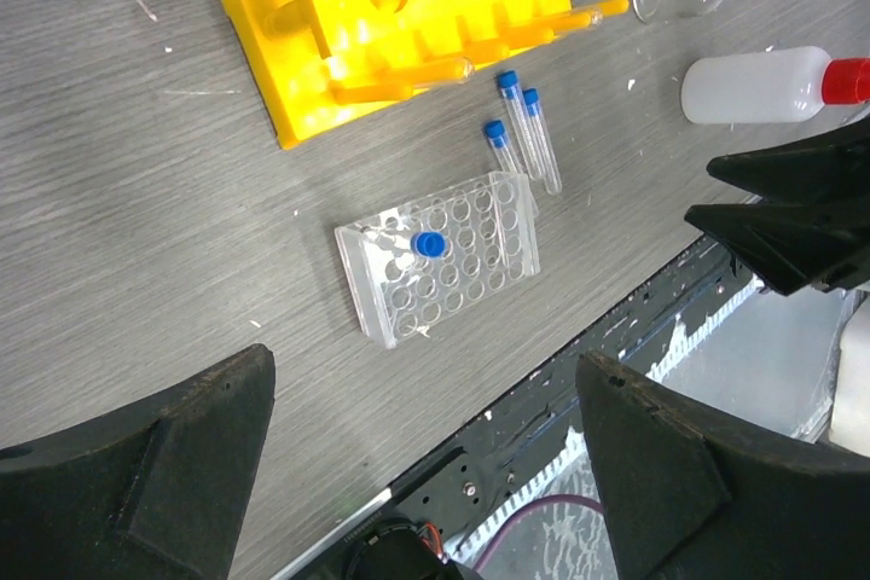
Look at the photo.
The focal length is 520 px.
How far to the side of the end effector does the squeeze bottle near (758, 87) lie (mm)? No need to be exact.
right: 278 mm
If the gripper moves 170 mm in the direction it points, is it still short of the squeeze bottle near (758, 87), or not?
yes
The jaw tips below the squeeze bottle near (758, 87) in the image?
yes
